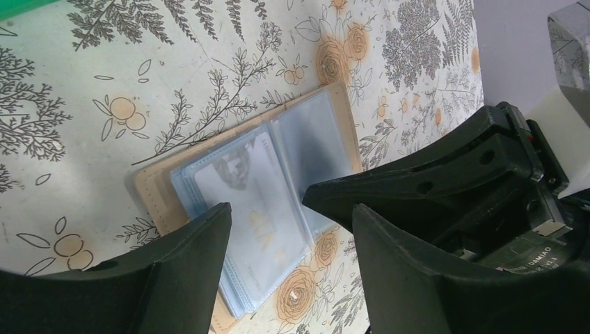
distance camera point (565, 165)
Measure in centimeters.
12.9
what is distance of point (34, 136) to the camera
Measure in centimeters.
11.2
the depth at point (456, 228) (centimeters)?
15.6
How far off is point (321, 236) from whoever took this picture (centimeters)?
23.3
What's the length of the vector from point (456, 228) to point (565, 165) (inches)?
2.1
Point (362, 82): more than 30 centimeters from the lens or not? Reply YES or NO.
NO
